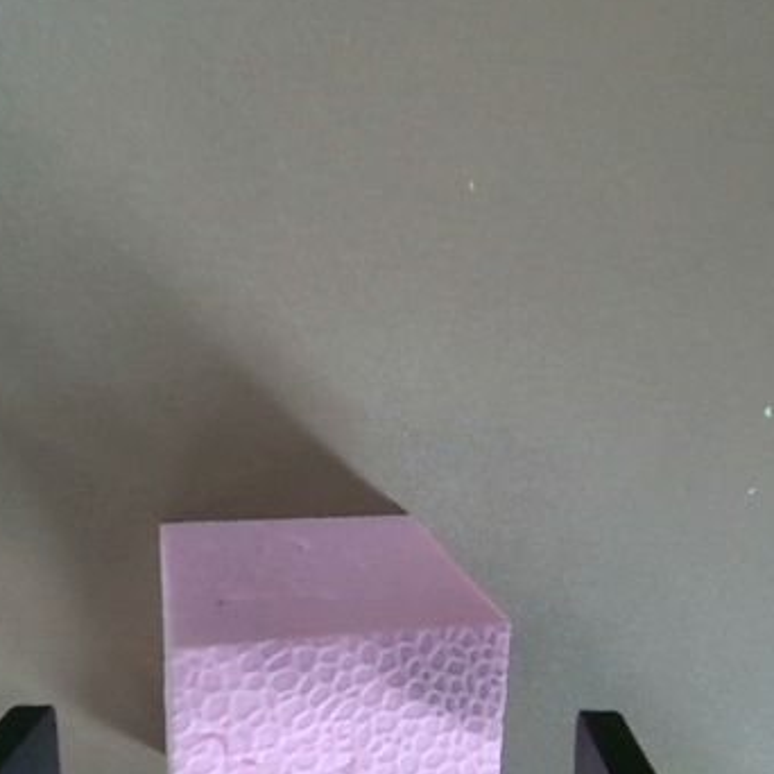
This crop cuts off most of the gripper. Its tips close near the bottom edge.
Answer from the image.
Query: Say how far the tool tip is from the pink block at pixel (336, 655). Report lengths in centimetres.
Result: 3.2
